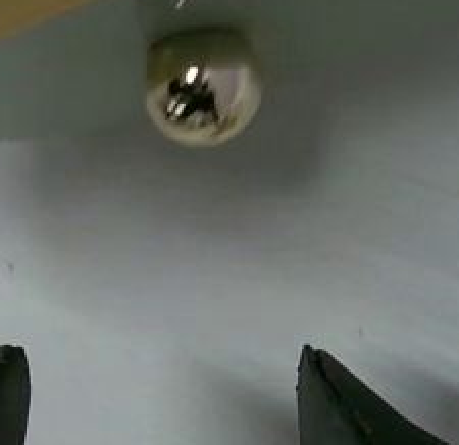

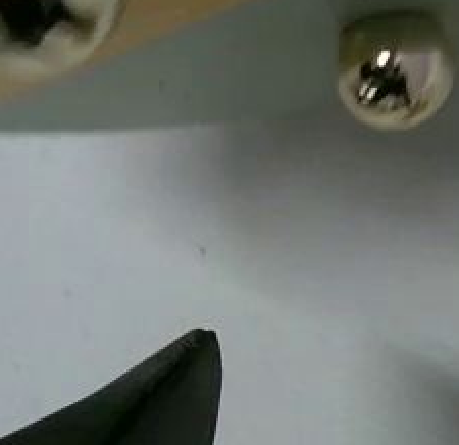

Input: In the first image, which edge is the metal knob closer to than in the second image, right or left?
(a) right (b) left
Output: b
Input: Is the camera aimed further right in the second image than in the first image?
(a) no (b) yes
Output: a
